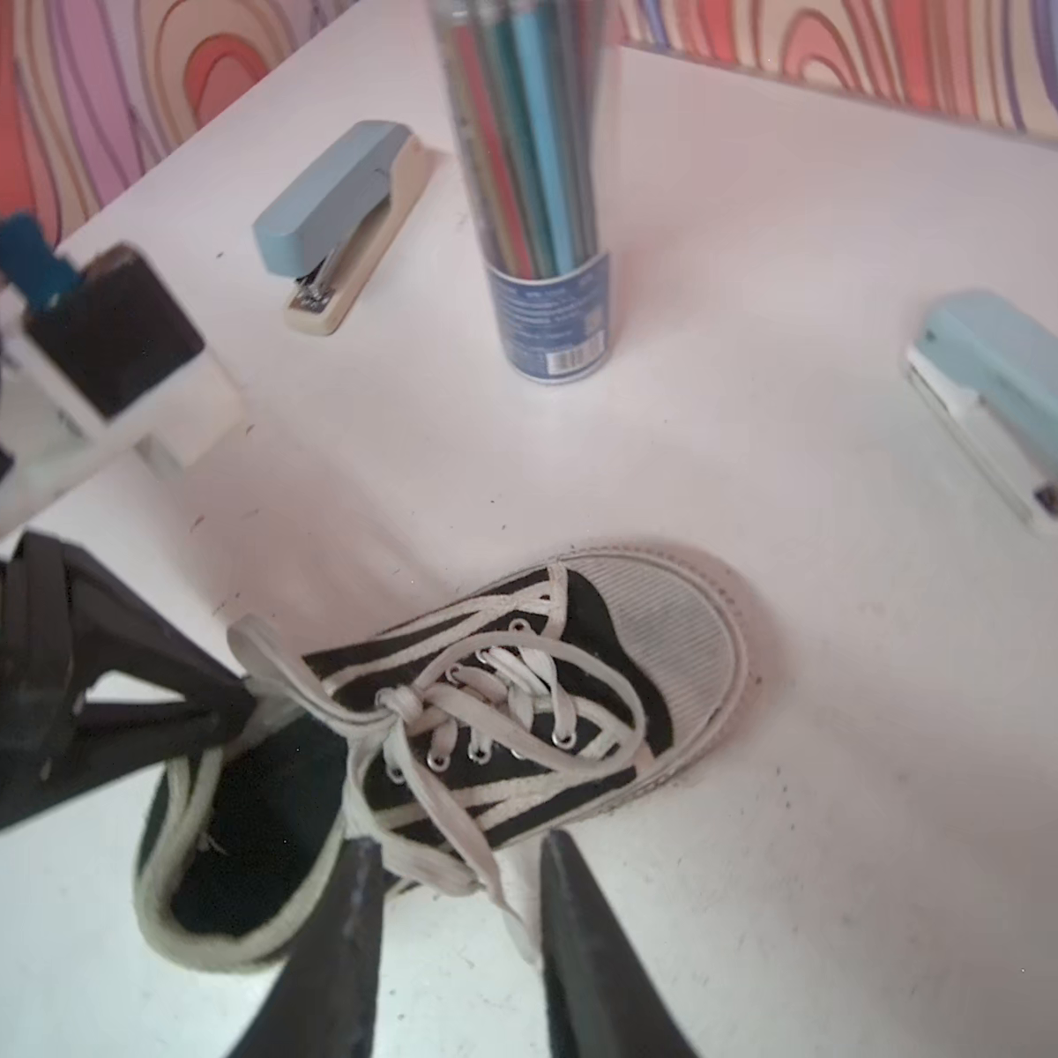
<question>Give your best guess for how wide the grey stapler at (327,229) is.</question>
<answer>About 7.1 cm across.</answer>
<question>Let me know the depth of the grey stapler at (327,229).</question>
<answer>Depth: 36.5 cm.</answer>
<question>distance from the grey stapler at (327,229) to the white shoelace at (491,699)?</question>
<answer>Around 28.4 cm.</answer>
